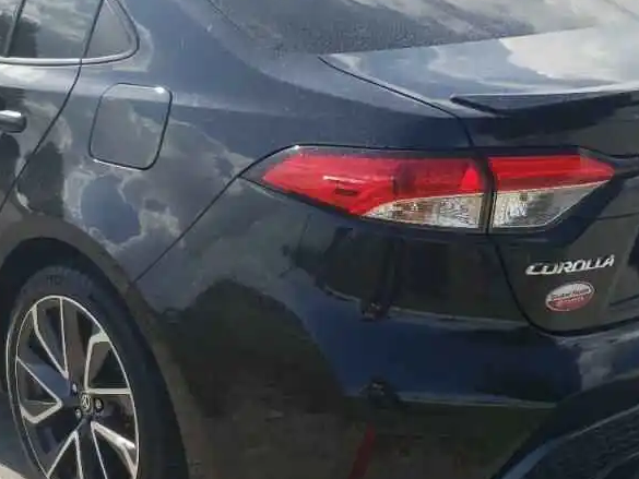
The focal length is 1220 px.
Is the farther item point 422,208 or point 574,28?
point 574,28

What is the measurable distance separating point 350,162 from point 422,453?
65 centimetres

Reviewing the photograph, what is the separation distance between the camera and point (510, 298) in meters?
2.59

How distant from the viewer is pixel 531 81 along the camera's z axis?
2.76 metres

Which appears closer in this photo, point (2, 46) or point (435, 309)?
point (435, 309)

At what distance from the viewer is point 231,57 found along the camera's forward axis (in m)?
2.90

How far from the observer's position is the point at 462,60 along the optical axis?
293 cm

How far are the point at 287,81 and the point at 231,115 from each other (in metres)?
0.15

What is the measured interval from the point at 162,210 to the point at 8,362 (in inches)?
38.1

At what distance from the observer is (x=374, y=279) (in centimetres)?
258

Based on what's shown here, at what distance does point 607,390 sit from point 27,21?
1.91 meters

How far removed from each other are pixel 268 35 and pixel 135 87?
0.36 meters

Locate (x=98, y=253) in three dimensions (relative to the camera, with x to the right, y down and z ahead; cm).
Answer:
(-55, 4, 300)

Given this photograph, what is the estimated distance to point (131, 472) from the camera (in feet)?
10.3

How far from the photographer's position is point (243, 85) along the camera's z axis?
283 centimetres

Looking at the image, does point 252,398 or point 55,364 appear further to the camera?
point 55,364

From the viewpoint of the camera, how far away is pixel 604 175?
2.63m

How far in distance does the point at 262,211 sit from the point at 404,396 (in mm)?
507

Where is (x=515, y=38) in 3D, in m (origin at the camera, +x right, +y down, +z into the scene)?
(0.50, -0.52, 3.19)

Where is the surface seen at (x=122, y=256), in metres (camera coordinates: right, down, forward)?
(-0.48, 0.04, 2.94)

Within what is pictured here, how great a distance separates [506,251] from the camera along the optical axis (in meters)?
2.57
